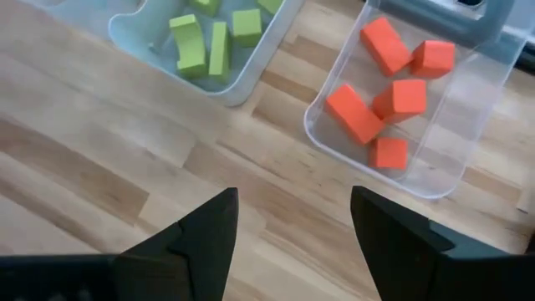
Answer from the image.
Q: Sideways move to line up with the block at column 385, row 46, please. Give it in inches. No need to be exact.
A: The side offset from the fingertips to the block at column 385, row 46 works out to 4in right.
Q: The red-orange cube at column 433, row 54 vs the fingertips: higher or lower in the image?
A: In the image, the red-orange cube at column 433, row 54 appears higher than the fingertips.
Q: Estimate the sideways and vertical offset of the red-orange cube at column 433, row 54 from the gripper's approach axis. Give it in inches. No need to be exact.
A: Aligning the claw with the red-orange cube at column 433, row 54 in the tool frame takes 6in right and 2in up.
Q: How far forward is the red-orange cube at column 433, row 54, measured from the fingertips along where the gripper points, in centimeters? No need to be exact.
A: The gripper's remaining advance to be level with the red-orange cube at column 433, row 54 is 20cm.
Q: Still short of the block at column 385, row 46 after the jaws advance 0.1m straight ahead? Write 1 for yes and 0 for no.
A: 1
